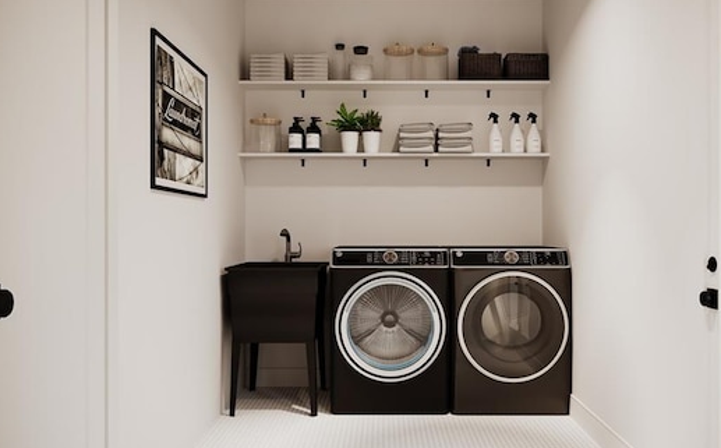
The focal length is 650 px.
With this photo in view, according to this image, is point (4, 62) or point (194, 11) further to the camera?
point (194, 11)

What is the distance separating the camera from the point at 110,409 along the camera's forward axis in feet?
7.19

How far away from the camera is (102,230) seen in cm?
215

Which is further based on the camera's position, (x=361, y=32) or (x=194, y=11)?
(x=361, y=32)

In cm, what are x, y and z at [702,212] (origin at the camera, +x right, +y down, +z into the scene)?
(115, -4, 214)

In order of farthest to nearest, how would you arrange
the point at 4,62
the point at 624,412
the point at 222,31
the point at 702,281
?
the point at 222,31 → the point at 624,412 → the point at 702,281 → the point at 4,62

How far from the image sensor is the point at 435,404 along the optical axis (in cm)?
369

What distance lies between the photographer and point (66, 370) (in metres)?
2.00

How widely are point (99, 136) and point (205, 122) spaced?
47.9 inches

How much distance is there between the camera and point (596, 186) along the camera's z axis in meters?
3.20

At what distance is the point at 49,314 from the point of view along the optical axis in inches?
75.3

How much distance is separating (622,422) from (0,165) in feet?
8.56

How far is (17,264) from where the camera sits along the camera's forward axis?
1755 millimetres

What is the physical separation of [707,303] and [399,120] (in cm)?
267

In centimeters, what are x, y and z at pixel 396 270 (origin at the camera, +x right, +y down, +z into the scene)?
(21, 27, 373)

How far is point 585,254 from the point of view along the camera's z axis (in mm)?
3413

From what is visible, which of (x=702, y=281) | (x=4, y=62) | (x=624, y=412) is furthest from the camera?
(x=624, y=412)

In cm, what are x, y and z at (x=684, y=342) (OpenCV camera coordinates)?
(116, 43, 227)

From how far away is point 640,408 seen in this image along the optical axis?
2653mm

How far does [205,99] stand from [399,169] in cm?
151

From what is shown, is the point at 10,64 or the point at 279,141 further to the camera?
the point at 279,141

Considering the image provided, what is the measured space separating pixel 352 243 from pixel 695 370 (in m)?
2.55

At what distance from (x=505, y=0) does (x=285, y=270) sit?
2395 mm
